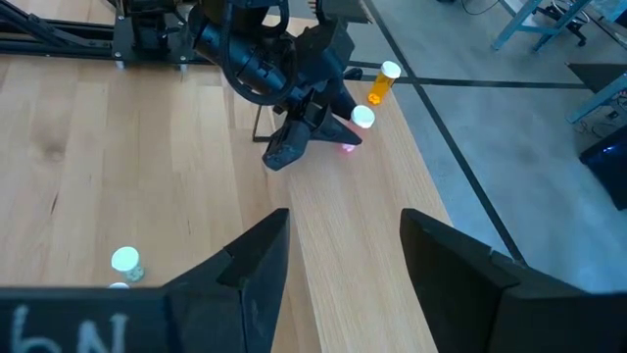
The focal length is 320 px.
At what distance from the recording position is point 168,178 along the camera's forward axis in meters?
0.48

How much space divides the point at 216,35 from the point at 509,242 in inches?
75.00

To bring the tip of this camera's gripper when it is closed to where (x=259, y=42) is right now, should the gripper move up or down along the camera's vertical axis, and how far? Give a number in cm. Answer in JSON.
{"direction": "up", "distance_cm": 14.6}

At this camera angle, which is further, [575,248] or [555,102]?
[555,102]

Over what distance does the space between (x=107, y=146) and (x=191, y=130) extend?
12.7 centimetres

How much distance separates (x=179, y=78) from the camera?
59.3cm

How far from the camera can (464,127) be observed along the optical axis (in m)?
2.17

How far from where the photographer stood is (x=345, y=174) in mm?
386

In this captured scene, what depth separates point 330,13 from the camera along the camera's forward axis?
0.976ft

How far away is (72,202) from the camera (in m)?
0.42

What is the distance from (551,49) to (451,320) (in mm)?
4375

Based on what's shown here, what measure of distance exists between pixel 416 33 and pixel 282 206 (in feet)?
9.03

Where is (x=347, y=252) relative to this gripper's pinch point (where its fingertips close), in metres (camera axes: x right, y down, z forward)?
(0.026, 0.063, 0.220)

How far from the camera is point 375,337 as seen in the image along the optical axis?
290 millimetres

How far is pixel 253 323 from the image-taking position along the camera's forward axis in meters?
0.07

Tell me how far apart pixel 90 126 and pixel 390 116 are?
0.47 metres

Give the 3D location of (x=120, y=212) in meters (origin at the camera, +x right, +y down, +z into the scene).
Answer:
(-0.267, 0.052, 0.431)

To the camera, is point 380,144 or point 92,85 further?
point 92,85

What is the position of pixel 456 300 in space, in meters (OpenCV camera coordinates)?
(0.032, 0.028, 0.070)

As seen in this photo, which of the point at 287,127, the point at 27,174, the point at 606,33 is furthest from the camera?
the point at 606,33

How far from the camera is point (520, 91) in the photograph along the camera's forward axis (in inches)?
105.07

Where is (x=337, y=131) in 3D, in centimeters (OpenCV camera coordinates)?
(2.8, -4.8, 35.6)

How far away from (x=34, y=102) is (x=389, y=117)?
551mm

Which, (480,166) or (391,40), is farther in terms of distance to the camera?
(391,40)

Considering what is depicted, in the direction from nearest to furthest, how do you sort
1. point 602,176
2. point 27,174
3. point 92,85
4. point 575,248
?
point 27,174 → point 92,85 → point 575,248 → point 602,176

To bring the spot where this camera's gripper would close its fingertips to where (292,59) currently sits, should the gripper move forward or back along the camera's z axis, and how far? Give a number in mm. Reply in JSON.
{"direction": "forward", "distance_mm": 196}

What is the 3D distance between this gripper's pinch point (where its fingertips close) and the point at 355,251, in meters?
0.23
